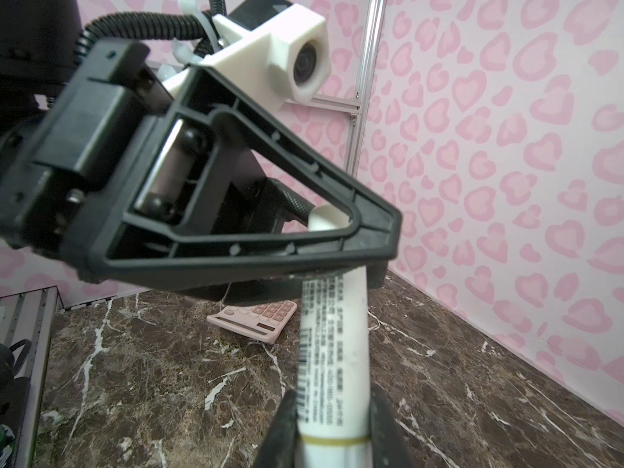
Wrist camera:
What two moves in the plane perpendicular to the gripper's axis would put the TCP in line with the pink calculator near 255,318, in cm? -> 13.3 cm left; 25.9 cm down
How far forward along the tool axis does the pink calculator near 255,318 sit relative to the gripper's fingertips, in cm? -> Around 30.7 cm
